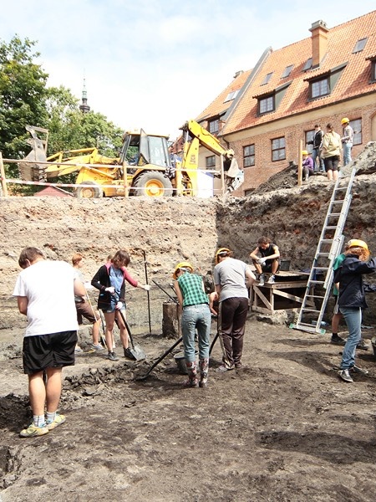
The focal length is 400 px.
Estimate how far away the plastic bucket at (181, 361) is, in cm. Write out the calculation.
Edge pixels: (178, 352), (184, 374)
Actual size: about 33.2 cm
Apparent size = sqrt((184 - 178)^2 + (374 - 352)^2) = 23 px
Depth = focal length * actual size / apparent size = 400 * 33.2 / 23 = 577.4 cm
